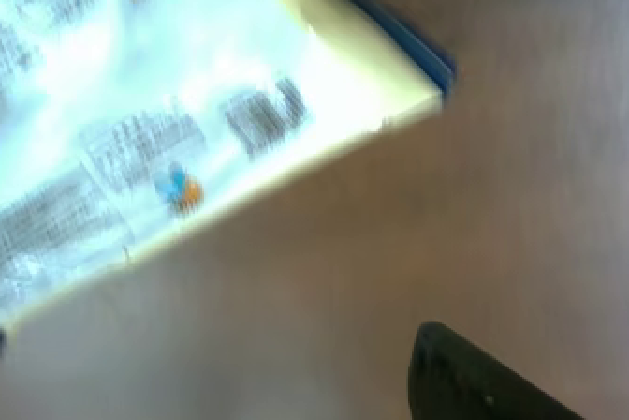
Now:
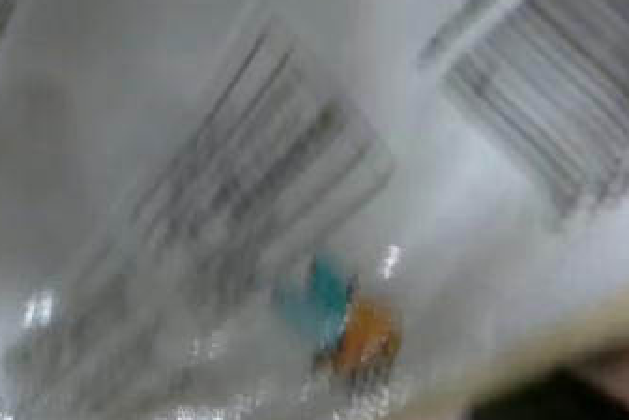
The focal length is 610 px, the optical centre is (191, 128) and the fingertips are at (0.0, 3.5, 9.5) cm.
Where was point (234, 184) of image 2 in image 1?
[139, 139]
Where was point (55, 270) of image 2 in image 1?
[34, 180]
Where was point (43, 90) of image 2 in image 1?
[48, 98]
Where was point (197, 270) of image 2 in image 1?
[118, 173]
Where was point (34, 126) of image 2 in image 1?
[37, 113]
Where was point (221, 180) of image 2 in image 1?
[134, 138]
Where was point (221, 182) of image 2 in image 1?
[134, 138]
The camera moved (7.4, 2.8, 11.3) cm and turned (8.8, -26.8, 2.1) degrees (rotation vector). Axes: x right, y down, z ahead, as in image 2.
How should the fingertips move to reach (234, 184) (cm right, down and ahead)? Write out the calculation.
In image 1: (139, 139)
Lens distortion: small
Without the rotation = (139, 139) rotated by (-8.8, 26.8, -2.1) degrees = (441, 236)
Shift in x = 441 − 234 = 207 px
Pixels from centre = 441 − 191 = 250 px
Depth = (focal length × move right − pixels from centre × move ahead) ÷ shift = (610 × 7.4 − 250 × 11.3) ÷ 207 = (4514 − 2825) ÷ 207 = 1689 ÷ 207 = 8.2 cm
Right of the camera = (x − centre x) × depth ÷ focal length = (234 − 191) × 8.2 ÷ 610 = 0.6 cm
Down from the camera = (y − centre y) × depth ÷ focal length = (184 − 128) × 8.2 ÷ 610 = 0.8 cm
From the fingertips = (right, down, depth) − fingertips = (0.6, 0.8, 8.2) − (0.0, 3.5, 9.5) = (0.6, -2.7, -1.3) cm
Between the fingers? no
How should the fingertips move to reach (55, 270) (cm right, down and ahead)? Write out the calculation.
In image 1: (34, 180)
Lens distortion: small
Without the rotation = (34, 180) rotated by (-8.8, 26.8, -2.1) degrees = (329, 278)
Shift in x = 329 − 55 = 274 px
Pixels from centre = 329 − 191 = 138 px
Depth = (focal length × move right − pixels from centre × move ahead) ÷ shift = (610 × 7.4 − 138 × 11.3) ÷ 274 = (4514 − 1559.4) ÷ 274 = 2954.6 ÷ 274 = 10.8 cm
Right of the camera = (x − centre x) × depth ÷ focal length = (55 − 191) × 10.8 ÷ 610 = -2.4 cm
Down from the camera = (y − centre y) × depth ÷ focal length = (270 − 128) × 10.8 ÷ 610 = 2.5 cm
From the fingertips = (right, down, depth) − fingertips = (-2.4, 2.5, 10.8) − (0.0, 3.5, 9.5) = (-2.4, -1.0, 1.3) cm
Between the fingers? no
